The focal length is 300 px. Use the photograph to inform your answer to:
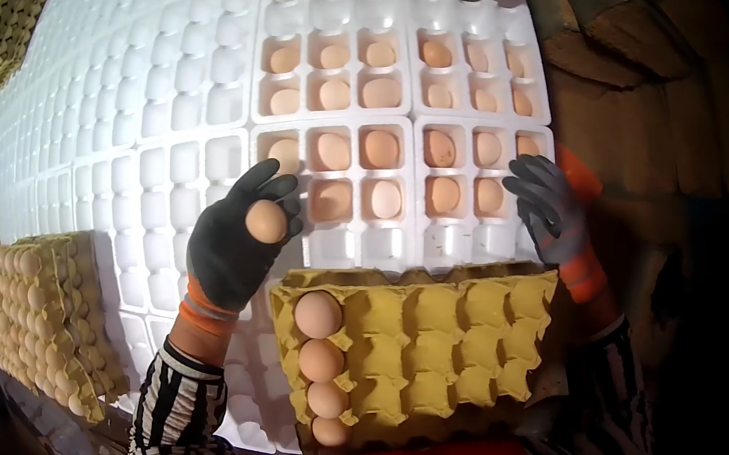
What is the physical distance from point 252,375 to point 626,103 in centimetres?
157.3

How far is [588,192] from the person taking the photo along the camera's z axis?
3.537 feet

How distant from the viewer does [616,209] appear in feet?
3.27

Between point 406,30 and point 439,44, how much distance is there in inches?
1.87

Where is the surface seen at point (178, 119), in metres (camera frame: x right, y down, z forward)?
(-0.239, -0.140, 0.316)

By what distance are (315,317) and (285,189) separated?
13.2 centimetres

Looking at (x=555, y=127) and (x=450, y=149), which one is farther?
(x=555, y=127)

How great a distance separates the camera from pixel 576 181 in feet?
3.63

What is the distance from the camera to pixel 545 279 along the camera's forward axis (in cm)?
25.0

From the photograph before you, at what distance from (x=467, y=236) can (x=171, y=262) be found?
0.38m

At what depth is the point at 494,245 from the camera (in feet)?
1.24

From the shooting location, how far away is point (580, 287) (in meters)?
0.28

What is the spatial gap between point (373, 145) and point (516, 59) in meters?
0.25

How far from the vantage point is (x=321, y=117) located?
31.5 centimetres

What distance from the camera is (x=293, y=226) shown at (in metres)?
0.28

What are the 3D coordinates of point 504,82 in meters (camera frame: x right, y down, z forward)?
(0.173, -0.179, 0.310)

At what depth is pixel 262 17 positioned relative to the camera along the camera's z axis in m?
0.30

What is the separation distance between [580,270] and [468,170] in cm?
17.6

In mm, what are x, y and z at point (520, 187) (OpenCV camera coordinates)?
(167, -43, 290)
